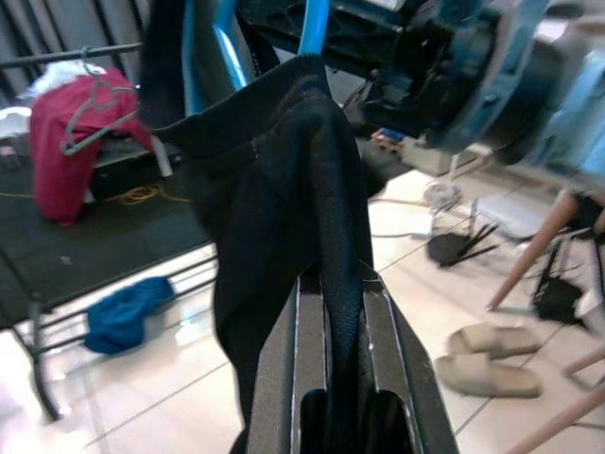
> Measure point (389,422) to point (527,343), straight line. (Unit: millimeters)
1285 mm
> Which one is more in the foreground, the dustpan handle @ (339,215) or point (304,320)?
I don't see the dustpan handle anywhere in the frame.
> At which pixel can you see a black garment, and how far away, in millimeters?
(283,188), 127 mm
